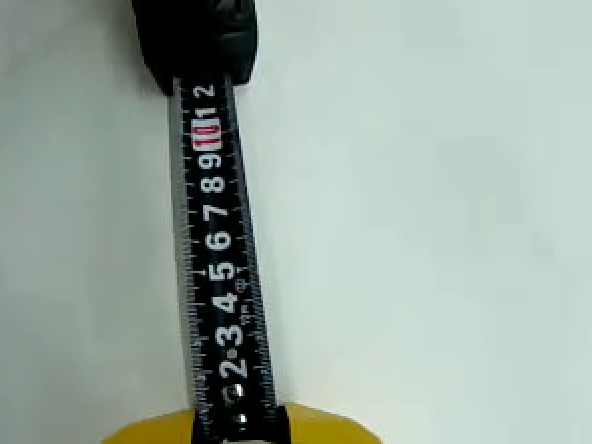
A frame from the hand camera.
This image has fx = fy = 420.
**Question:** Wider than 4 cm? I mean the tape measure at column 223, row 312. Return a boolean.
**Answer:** false

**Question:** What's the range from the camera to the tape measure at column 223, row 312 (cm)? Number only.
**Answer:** 12.5

